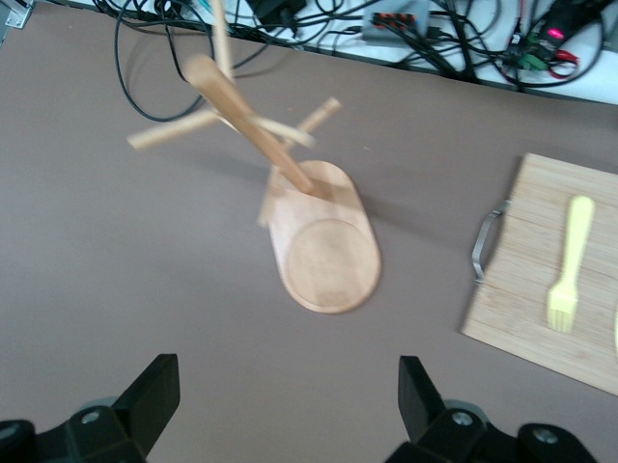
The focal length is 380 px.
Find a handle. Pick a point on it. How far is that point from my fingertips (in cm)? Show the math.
Where the fingertips would meet: pixel (288, 377), depth ≈ 16.4 cm
Handle: pixel (582, 206), depth ≈ 43.2 cm
Ahead = object depth - fingertip depth = 43.2 - 16.4 = 26.8 cm
Right of the fingertips ≈ 32.6 cm
Down from the fingertips ≈ -9.6 cm
Total distance = √(ahead² + right² + down²) = √(26.8² + 32.6² + (-9.6)²) = 43.3 cm
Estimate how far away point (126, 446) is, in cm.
8.6
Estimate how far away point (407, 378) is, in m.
0.135
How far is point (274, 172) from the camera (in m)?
0.547
